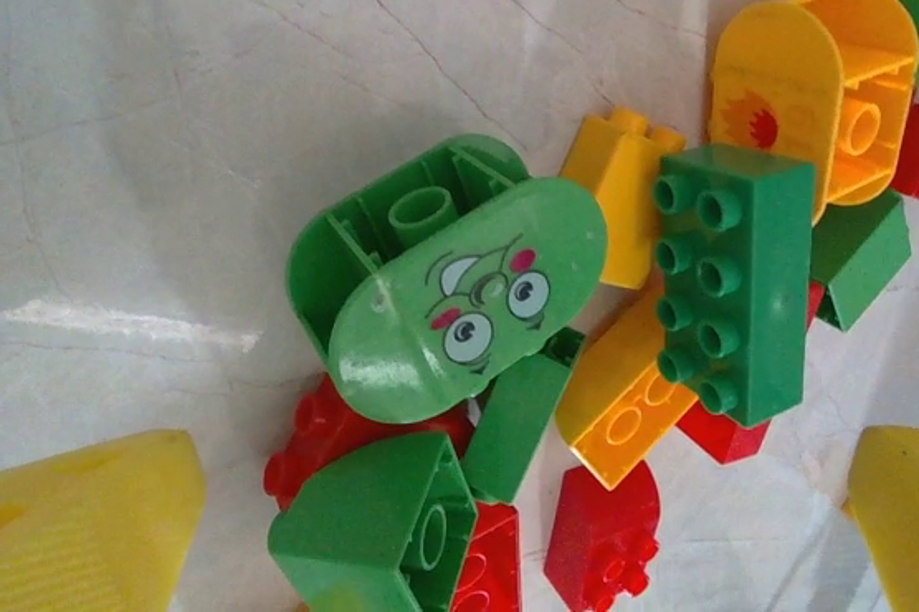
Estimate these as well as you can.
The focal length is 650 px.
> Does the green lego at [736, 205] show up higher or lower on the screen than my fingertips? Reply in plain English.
The green lego at [736, 205] is higher in the 2D image.
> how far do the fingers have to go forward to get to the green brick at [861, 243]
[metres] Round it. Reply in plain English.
Only counting the approach direction, the green brick at [861, 243] is forward of the fingertip plane by 0.11 metres.
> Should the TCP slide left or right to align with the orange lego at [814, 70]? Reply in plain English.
Compared with the jaws, the orange lego at [814, 70] is off to the right.
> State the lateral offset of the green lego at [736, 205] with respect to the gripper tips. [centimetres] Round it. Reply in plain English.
Measured left/right from the fingertips, the green lego at [736, 205] sits 5 centimetres to the right.
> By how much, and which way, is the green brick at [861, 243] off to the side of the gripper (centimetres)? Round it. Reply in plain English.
The left/right gap between the gripper fingers and the green brick at [861, 243] measures 11 centimetres to the right.
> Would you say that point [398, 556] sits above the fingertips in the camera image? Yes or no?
No.
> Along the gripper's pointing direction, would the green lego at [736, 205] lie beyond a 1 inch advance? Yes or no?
Yes
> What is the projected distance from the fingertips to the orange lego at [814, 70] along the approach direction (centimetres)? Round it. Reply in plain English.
Ignoring sideways offset, the orange lego at [814, 70] is ahead of the fingertips along the gripper's axis by 8 centimetres.
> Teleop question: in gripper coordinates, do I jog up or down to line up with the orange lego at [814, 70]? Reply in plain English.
In the end effector's frame, the vertical direction toward the orange lego at [814, 70] is up.
